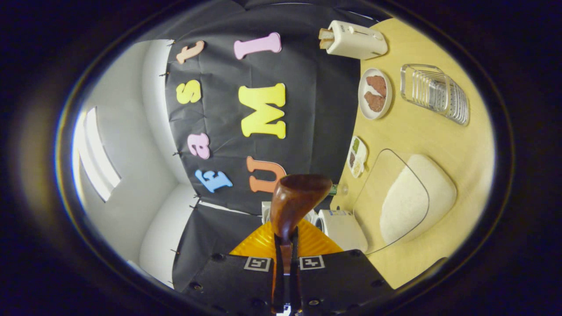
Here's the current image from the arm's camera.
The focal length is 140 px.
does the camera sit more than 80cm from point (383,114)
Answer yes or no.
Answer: no
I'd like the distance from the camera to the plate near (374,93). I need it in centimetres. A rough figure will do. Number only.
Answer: 36
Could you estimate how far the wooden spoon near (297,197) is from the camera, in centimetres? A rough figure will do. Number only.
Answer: 8
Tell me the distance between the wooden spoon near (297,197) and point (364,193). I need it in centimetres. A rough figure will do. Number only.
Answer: 52
